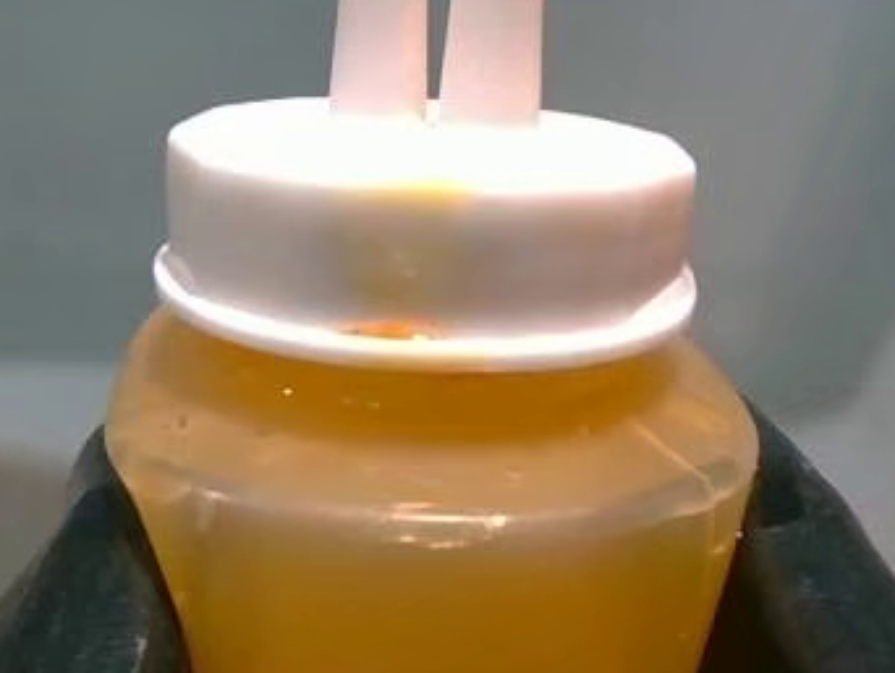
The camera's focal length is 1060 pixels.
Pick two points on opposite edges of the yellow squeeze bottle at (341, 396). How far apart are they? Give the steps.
True span ≈ 4.2 cm
Opposite edges: (116, 396), (736, 396)
Span in the image = 736 − 116 = 620 px
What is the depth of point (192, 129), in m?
0.07
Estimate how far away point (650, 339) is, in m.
0.06
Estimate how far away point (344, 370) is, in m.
0.06
